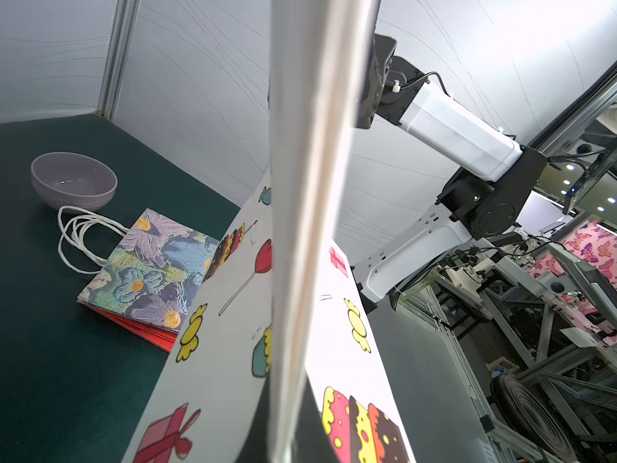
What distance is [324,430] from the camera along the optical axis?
6.4 centimetres

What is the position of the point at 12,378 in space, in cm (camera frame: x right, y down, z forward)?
(-30.7, 14.3, 24.6)

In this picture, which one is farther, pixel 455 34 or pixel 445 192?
pixel 455 34

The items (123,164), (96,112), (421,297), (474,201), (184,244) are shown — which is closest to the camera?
(474,201)

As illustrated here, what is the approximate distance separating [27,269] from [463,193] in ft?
2.14

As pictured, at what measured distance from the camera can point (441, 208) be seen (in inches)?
18.66

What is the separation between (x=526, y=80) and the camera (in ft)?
2.04

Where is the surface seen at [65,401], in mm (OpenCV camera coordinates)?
(-261, 171, 259)

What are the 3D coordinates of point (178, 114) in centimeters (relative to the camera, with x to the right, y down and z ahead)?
(-36.8, -30.9, 69.4)

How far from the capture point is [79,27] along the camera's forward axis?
1.689ft

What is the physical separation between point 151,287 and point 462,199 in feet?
1.67

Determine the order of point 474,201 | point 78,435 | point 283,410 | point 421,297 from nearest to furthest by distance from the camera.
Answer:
point 283,410
point 78,435
point 474,201
point 421,297

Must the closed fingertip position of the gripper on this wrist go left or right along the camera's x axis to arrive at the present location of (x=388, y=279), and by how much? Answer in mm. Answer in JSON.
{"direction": "right", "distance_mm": 156}

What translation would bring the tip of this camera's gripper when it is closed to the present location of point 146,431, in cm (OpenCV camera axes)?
(-6.3, 3.5, 1.4)

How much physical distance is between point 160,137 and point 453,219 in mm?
769

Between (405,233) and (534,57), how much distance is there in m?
0.49

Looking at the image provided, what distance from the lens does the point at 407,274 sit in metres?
0.50

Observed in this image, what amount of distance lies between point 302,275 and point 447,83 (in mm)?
718

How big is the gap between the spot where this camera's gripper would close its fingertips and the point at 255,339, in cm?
1.8

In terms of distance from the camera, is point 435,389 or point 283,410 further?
point 435,389

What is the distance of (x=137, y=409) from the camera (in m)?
0.29

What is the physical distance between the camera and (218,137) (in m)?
0.71

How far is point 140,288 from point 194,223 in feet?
0.76

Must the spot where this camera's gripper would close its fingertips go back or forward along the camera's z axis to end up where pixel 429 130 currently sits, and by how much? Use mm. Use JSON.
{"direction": "forward", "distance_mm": 253}

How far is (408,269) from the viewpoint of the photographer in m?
0.49

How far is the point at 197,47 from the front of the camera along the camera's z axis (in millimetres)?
624

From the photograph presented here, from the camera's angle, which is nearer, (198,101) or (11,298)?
(11,298)
